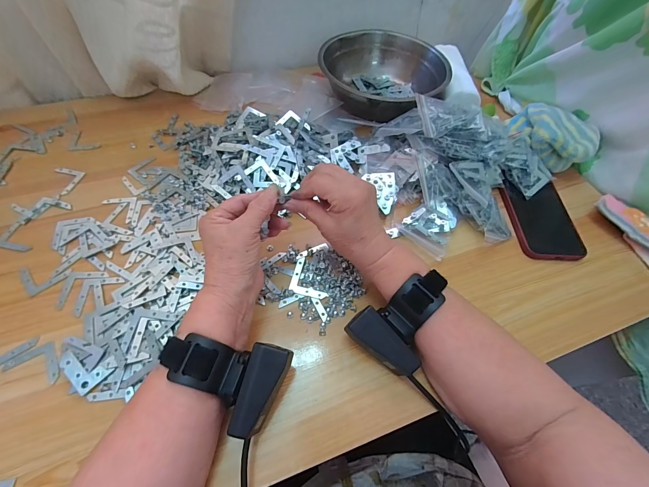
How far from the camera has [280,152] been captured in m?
0.405

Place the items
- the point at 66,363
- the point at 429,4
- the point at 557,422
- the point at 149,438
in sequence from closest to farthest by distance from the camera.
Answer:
the point at 149,438 < the point at 557,422 < the point at 66,363 < the point at 429,4

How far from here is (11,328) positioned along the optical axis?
306mm

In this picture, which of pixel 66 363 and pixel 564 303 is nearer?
pixel 66 363

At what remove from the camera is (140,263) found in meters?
0.344

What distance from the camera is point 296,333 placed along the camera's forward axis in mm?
309

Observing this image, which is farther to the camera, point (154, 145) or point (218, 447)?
point (154, 145)

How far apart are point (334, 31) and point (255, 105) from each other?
9.13 inches

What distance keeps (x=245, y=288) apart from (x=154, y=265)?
14.9 cm

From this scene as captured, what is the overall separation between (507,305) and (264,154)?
350 mm

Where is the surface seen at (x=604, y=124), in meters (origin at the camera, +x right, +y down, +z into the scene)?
(0.412, -0.175, 0.439)

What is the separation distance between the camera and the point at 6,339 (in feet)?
0.984

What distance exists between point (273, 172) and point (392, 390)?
0.291m

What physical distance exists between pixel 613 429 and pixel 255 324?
0.300 metres

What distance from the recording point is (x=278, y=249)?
36.3 cm

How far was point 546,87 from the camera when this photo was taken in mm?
482

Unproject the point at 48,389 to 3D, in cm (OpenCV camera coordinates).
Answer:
(-25.2, 13.4, 27.2)

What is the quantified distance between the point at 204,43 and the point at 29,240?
0.390 m

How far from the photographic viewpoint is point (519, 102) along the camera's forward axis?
522mm

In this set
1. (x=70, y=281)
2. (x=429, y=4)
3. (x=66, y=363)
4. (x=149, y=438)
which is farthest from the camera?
(x=429, y=4)

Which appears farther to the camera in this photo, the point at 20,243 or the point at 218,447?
the point at 20,243

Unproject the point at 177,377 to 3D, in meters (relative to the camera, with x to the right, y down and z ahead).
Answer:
(-0.108, 0.099, 0.219)

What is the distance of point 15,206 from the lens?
15.15 inches
